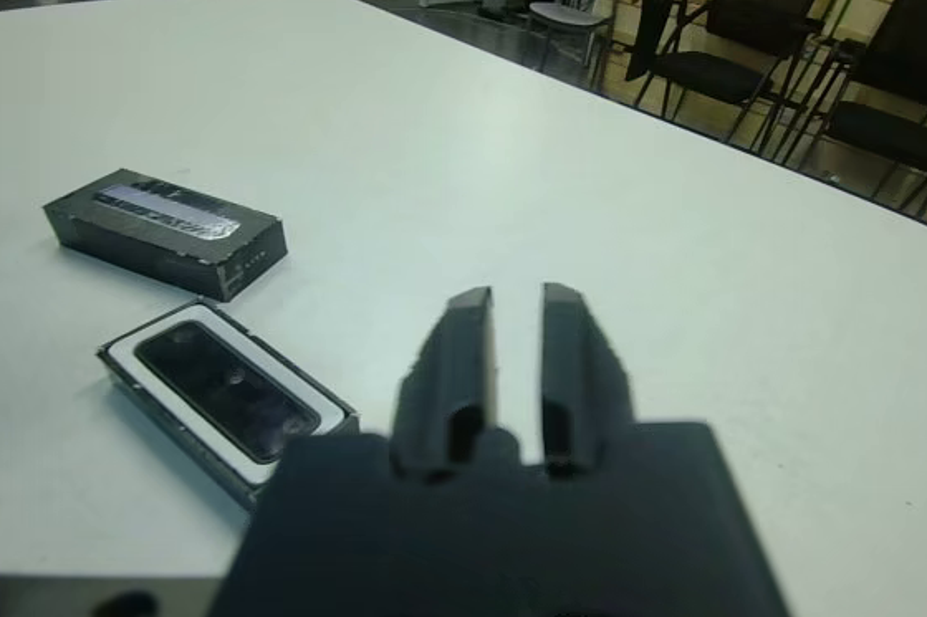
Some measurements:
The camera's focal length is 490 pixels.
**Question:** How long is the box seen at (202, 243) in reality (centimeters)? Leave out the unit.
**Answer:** 11.7

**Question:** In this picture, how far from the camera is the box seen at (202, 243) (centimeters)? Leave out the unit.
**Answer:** 25.9

